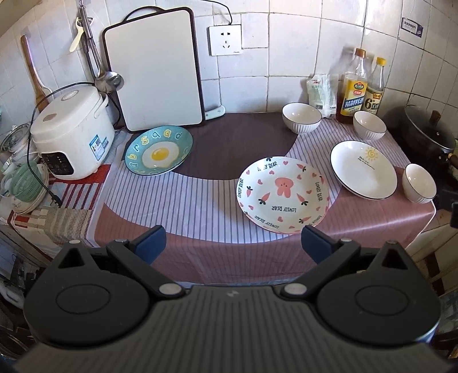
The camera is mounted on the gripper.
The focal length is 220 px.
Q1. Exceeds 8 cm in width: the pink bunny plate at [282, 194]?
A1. Yep

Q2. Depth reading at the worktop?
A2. 47.4 cm

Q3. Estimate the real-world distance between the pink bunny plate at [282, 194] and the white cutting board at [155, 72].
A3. 47.5 cm

